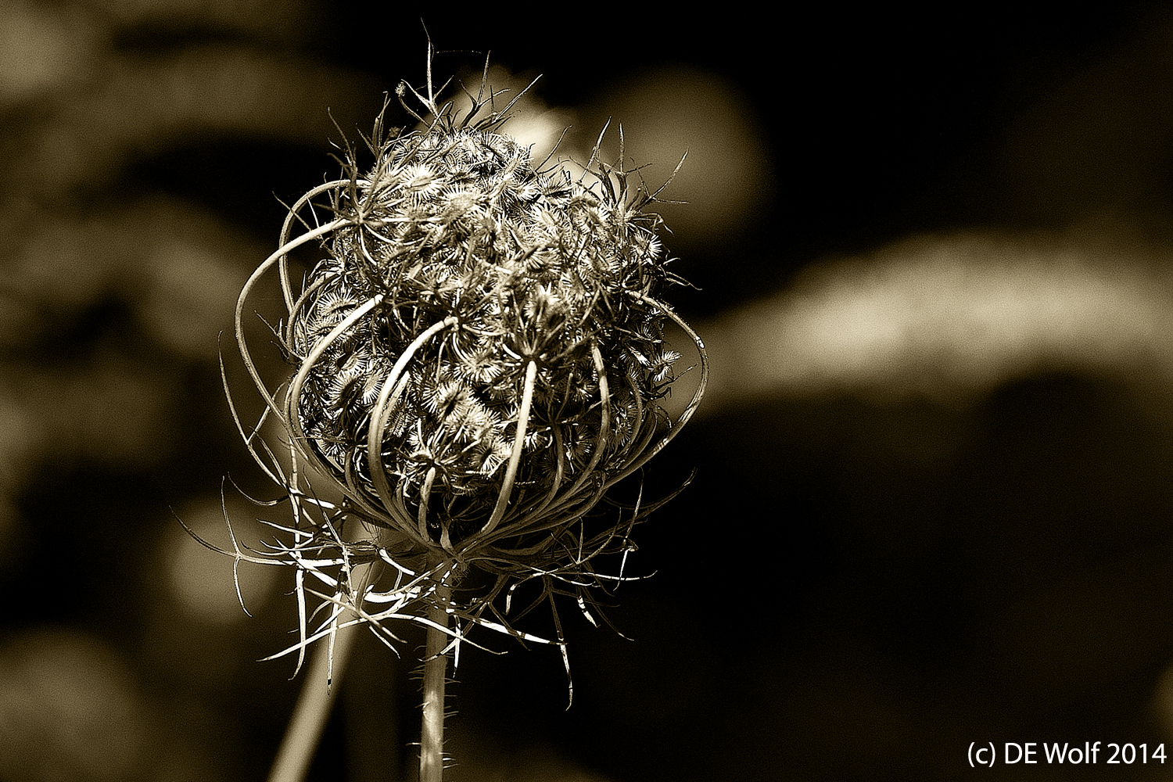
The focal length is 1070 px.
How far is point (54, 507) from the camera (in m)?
0.122
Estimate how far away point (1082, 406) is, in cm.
12.5
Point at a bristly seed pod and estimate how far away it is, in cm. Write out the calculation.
Position in the image: (467, 365)
Opposite edges: (420, 613), (509, 107)
Size in pixels = √((509 - 420)² + (613 - 107)²) = 514 px
True size ≈ 4.5 cm
Distance from the camera = focal length · true size / size in pixels = 1070 · 4.5 / 514 = 9.4 cm
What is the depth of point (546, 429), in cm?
9.3
